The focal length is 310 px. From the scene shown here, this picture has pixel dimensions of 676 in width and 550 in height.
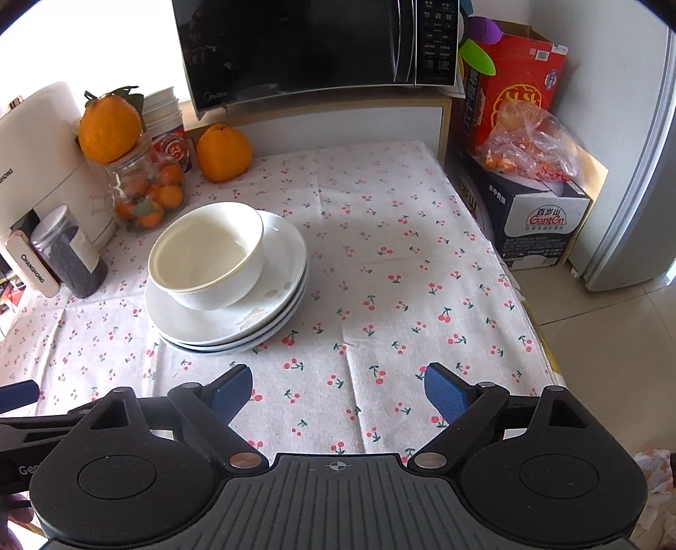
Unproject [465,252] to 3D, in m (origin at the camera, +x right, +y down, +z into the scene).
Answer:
(0.146, -0.046, 0.343)

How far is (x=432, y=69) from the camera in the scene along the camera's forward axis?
0.415 meters

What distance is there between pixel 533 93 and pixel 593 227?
362 mm

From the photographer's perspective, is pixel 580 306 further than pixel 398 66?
Yes

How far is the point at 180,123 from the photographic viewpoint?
1.428ft

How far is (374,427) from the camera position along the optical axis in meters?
0.234

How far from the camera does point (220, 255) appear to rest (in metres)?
0.306

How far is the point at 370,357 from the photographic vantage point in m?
0.275

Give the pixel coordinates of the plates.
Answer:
(237, 325)

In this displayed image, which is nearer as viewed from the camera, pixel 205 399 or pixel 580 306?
pixel 205 399

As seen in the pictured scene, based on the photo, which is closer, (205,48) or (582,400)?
(205,48)

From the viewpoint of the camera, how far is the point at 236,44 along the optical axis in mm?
351

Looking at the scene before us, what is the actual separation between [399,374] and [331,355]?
0.063 meters

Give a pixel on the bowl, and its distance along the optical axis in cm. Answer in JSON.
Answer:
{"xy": [207, 258], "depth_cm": 30.4}

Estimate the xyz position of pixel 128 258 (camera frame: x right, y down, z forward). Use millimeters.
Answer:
(-304, -49, 381)

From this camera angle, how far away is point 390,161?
49.8cm

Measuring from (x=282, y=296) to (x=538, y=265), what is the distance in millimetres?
741

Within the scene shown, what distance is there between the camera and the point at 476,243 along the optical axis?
0.353m

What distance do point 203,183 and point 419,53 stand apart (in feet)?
1.395
